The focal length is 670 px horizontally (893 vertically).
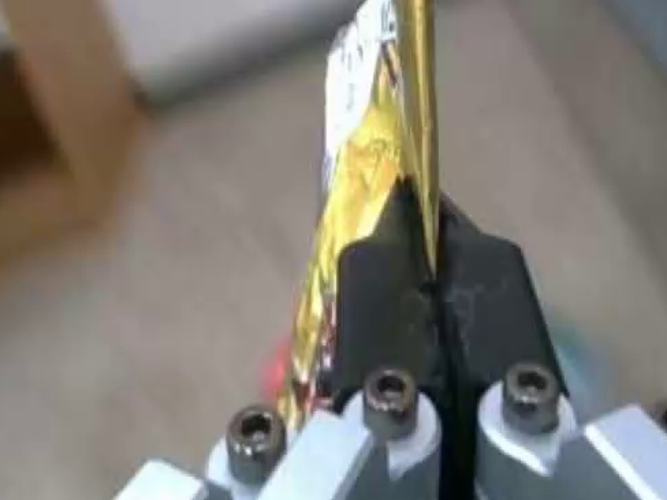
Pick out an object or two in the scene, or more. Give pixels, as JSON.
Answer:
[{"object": "packet", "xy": [407, 8]}]

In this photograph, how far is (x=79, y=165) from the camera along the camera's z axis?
1029mm

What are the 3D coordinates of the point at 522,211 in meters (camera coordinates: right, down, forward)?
(0.216, -0.034, 0.747)

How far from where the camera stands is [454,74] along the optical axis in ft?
3.238

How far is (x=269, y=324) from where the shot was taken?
0.761 metres

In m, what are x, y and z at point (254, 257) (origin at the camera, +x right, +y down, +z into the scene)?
(-0.100, 0.007, 0.859)

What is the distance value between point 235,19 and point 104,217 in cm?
38.6

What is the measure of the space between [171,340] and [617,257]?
50.6 cm

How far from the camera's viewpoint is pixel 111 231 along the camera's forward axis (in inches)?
40.48

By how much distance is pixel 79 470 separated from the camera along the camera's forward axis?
0.711 m

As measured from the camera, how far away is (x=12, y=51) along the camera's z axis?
0.939 m

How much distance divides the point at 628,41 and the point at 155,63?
841 millimetres

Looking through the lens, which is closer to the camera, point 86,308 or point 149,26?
point 86,308

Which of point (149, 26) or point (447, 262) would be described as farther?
point (149, 26)

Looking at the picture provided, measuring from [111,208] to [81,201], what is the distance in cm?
5.7

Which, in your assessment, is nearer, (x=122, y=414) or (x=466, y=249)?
(x=466, y=249)

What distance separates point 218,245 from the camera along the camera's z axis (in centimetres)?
90.7

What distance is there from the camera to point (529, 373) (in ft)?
0.306
